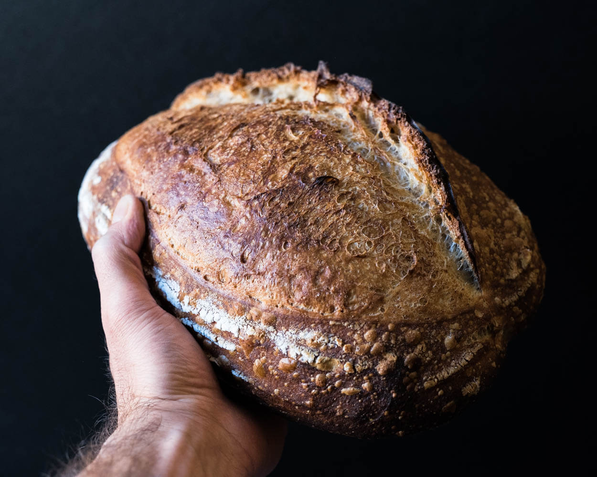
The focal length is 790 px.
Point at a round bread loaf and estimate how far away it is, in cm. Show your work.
Position in the image: (322, 245)
Endpoints: (125, 135), (501, 353)
Size in the image = √((501 − 125)² + (353 − 135)²) = 435 px
Actual size ≈ 21.5 cm
Depth = focal length × actual size ÷ size in the image = 790 × 21.5 ÷ 435 = 39.0 cm
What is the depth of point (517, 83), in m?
0.542
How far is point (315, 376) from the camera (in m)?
0.375
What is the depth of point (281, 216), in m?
0.385
